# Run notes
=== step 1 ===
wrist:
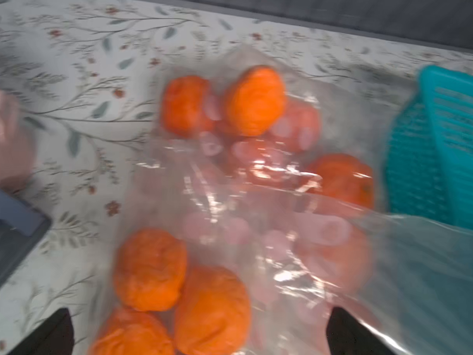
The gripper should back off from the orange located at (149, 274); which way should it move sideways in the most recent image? Right.
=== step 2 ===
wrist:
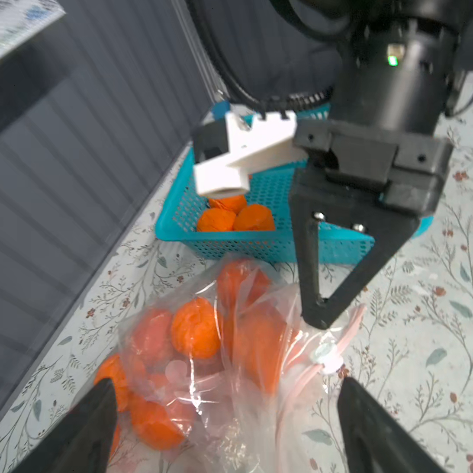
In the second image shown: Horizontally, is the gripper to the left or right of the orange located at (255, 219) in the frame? Left.
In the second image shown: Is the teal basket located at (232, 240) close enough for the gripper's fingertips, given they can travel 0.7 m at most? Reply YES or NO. YES.
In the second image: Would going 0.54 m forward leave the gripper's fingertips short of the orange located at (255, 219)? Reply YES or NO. NO.
